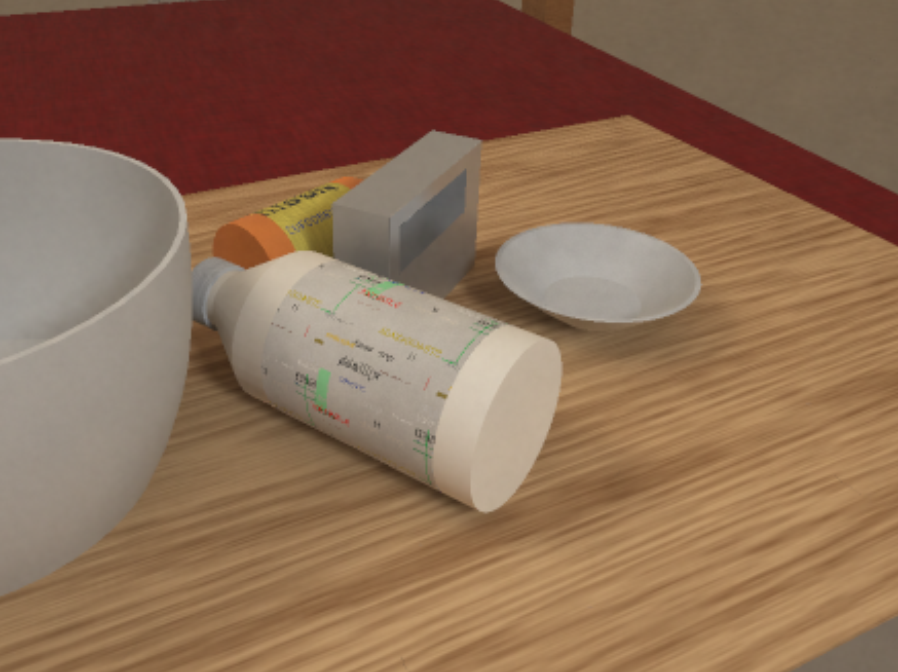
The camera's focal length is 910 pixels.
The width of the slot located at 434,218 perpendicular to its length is 24 mm.
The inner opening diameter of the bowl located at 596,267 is 93 mm.
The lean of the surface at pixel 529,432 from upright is 0°.
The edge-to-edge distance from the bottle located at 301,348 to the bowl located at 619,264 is 55 mm.
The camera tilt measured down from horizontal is 34°.
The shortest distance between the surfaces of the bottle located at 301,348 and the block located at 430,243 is 6 mm.
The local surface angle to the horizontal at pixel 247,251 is 90°.
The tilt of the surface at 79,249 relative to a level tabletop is 81°.
